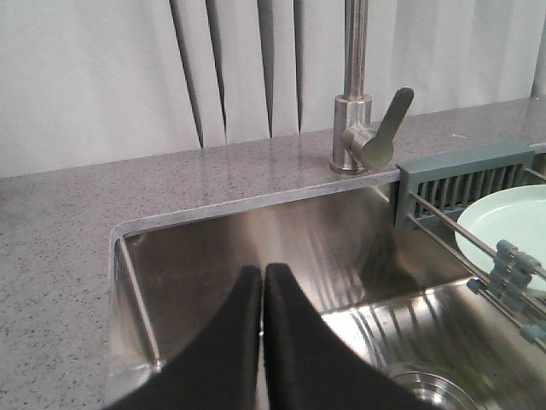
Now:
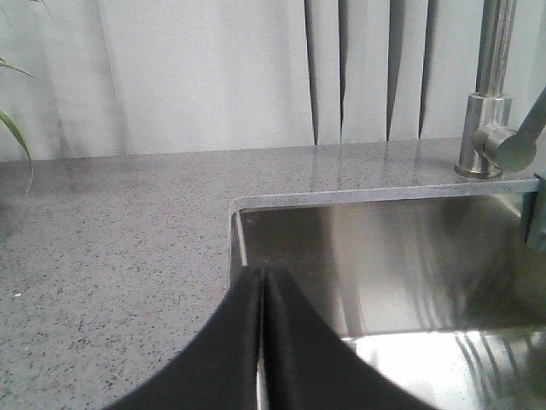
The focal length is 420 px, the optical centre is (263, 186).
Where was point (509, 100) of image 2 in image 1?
[369, 102]
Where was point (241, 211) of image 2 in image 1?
[124, 236]
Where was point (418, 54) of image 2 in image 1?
[289, 51]
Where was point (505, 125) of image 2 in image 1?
[367, 126]
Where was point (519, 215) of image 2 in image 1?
[387, 201]
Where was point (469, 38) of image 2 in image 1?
[334, 34]
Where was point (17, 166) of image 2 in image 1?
out of view
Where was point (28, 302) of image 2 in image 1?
out of view
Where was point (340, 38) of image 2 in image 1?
[213, 38]
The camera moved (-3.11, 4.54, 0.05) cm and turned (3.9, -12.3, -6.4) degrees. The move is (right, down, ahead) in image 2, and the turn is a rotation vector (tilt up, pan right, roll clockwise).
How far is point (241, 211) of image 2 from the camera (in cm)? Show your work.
Match in image 1: (124, 236)
Lens distortion: small
Corrected for the turn = (124, 236) rotated by (-3.9, 12.3, 6.4) degrees = (212, 252)
Shift in y = 252 - 211 = 41 px
Pixels from centre = 252 - 186 = 66 px
Depth = (focal length * move down - pixels from centre * move ahead) / shift = (420 * 4.54 - 66 * 0.05) / 41 = (1906.8 - 3.3) / 41 = 1903.5 / 41 = 46.4 cm
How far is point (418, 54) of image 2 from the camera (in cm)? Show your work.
Match in image 1: (289, 51)
Lens distortion: small
Corrected for the turn = (289, 51) rotated by (-3.9, 12.3, 6.4) degrees = (395, 86)
Shift in y = 86 - 54 = 32 px
Pixels from centre = 86 - 186 = -100 px
Depth = (focal length * move down - pixels from centre * move ahead) / shift = (420 * 4.54 - (-100) * 0.05) / 32 = (1906.8 - (-5)) / 32 = 1911.8 / 32 = 59.7 cm
